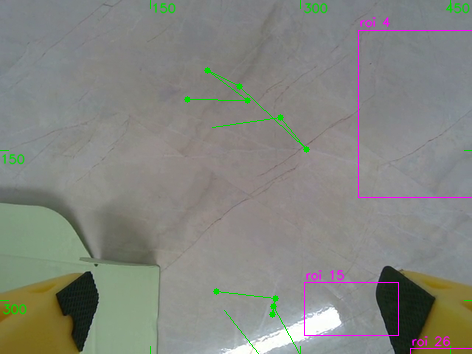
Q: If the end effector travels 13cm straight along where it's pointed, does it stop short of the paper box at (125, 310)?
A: No.
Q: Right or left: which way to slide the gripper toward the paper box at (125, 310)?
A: Left, no doubt.
